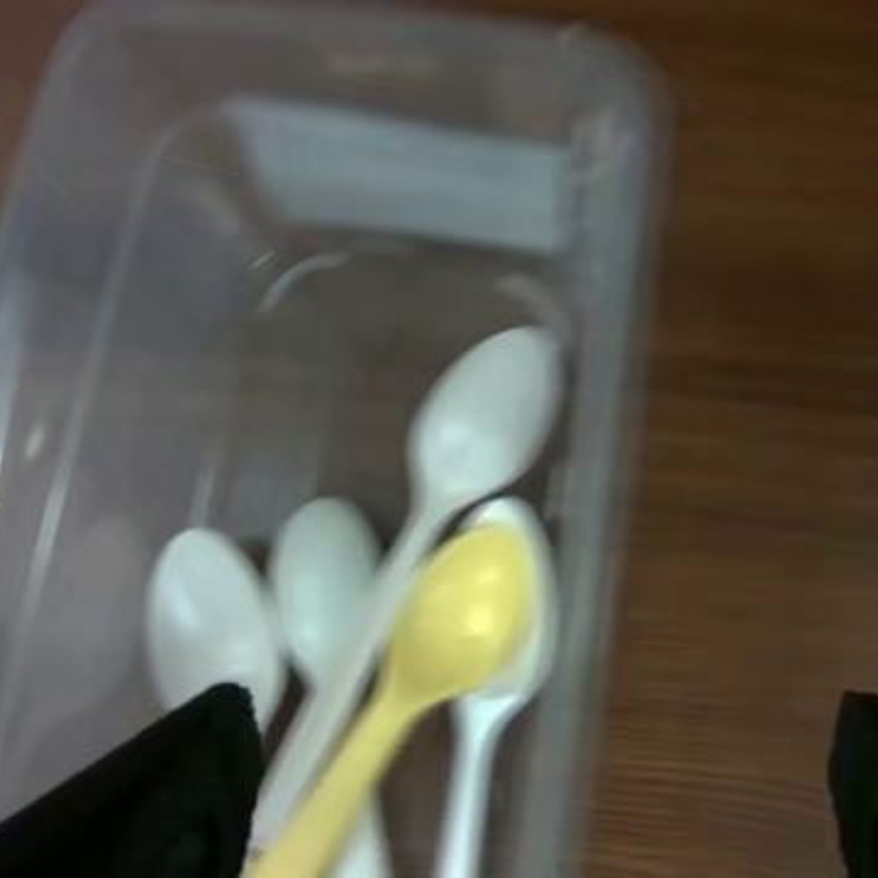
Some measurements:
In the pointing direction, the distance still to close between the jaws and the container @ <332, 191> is 6.7 inches.
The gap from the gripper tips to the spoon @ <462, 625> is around 5.0 inches.
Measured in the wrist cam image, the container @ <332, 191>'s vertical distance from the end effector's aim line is 1.6 inches up.
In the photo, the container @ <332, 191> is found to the left of the gripper.
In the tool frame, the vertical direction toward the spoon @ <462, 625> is down.
